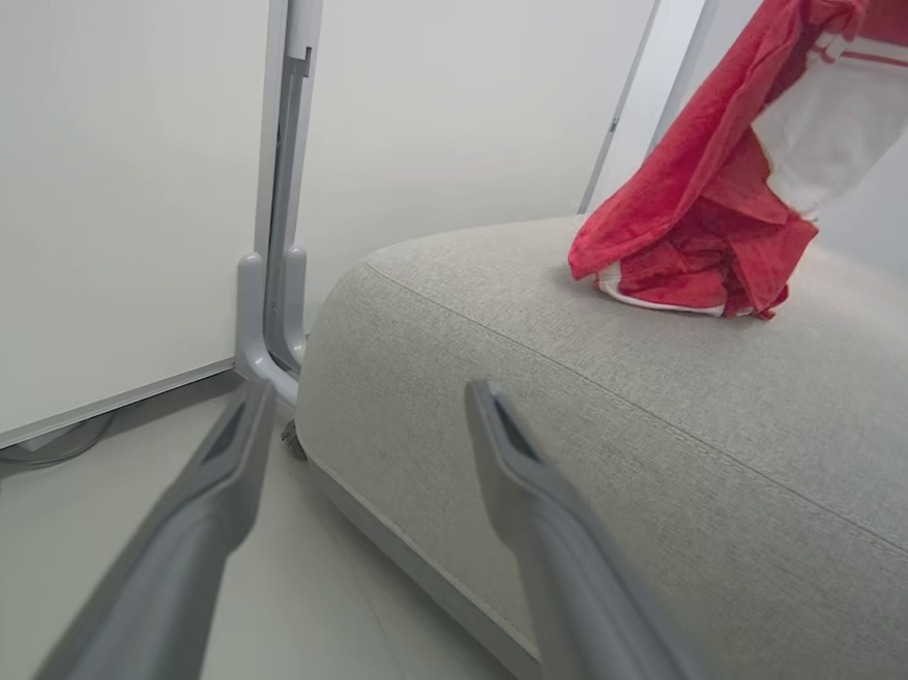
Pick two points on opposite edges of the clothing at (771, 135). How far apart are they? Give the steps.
Physical span ≈ 12.6 cm
Edges: (702, 83), (846, 191)
Span in the image = √((846 − 702)² + (191 − 83)²) = 180 px
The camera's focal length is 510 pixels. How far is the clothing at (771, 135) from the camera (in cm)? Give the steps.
Depth = focal length × physical span / span in the image = 510 × 12.6 / 180 = 35.7 cm
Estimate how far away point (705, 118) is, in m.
0.353
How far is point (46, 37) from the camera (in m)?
0.420
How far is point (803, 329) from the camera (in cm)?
41.5
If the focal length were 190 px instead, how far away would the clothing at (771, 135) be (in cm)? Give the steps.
Depth = focal length × physical span / span in the image = 190 × 12.6 / 180 = 13.3 cm
